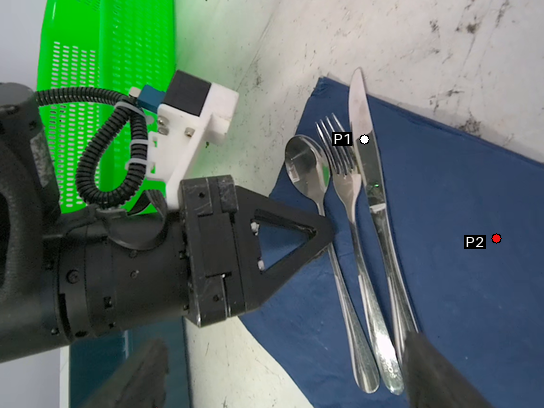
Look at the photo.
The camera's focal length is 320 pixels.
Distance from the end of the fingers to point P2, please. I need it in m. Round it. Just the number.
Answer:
0.13
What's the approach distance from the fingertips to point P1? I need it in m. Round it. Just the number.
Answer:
0.14
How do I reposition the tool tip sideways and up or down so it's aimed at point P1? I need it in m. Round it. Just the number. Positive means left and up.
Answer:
(-0.06, 0.01)
